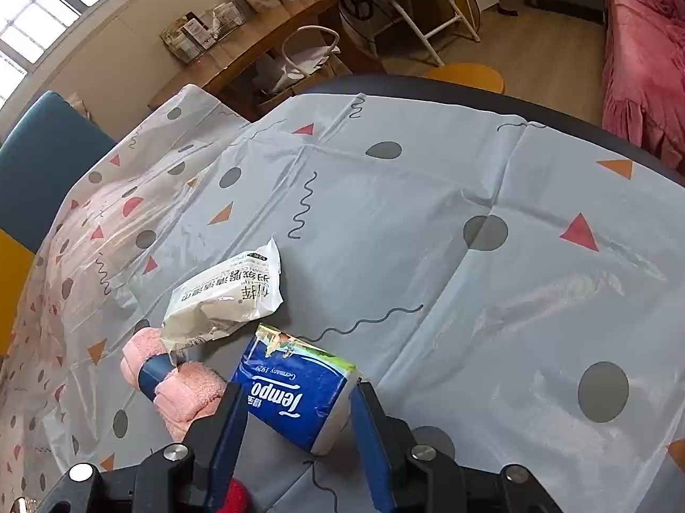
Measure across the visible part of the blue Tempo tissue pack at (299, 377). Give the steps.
Real span: about 5.3 cm
Edge pixels: (273, 430), (315, 347)
Span in the image = sqrt((315 - 273)^2 + (430 - 347)^2) = 93 px
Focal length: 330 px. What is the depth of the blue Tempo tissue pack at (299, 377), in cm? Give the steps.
Distance from the camera = focal length * real span / span in the image = 330 * 5.3 / 93 = 18.8 cm
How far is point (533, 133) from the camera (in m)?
0.18
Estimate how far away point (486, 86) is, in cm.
60.3
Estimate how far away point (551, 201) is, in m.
0.16
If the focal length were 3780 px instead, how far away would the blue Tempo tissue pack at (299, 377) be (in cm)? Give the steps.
Distance from the camera = focal length * real span / span in the image = 3780 * 5.3 / 93 = 215.4 cm
